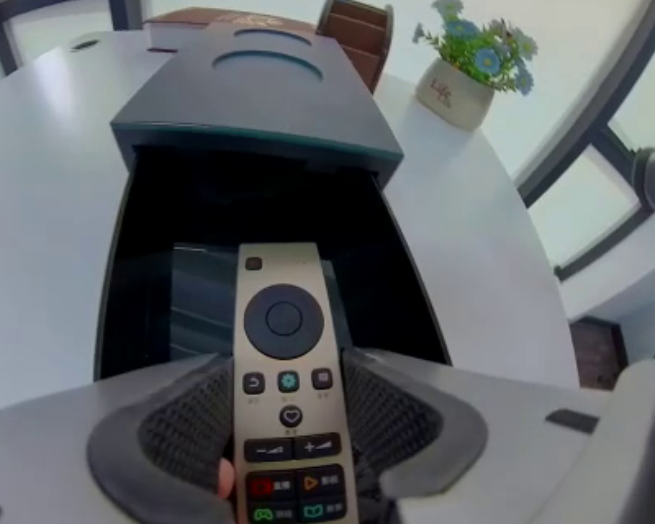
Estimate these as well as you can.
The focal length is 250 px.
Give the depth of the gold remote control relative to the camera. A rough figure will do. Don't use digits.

nine centimetres

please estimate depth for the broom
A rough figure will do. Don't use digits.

not found

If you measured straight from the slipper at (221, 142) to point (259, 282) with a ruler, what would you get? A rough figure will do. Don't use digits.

slipper not found

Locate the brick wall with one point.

not visible

